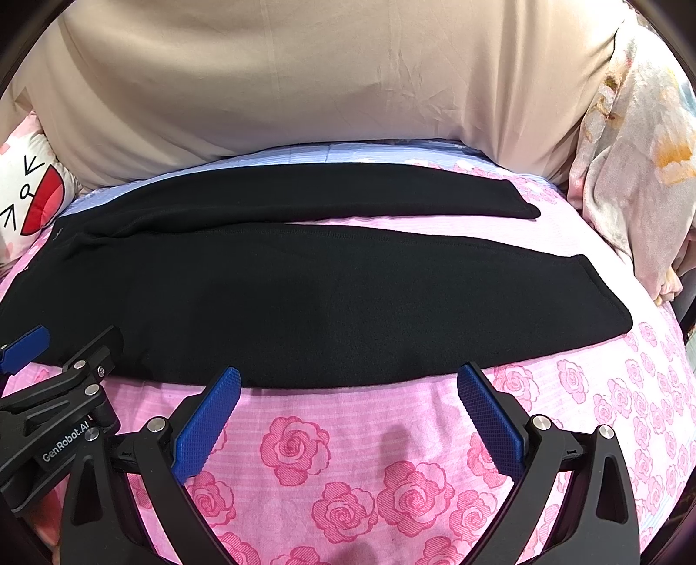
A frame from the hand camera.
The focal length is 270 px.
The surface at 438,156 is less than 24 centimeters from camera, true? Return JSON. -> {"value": false}
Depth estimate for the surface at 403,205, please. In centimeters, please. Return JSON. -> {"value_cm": 28.1}
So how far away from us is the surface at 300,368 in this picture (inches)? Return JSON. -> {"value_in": 5.9}
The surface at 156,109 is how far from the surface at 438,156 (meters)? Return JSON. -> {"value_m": 0.530}
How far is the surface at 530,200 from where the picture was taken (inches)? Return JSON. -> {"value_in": 14.5}
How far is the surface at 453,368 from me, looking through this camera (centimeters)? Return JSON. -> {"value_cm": 15.0}
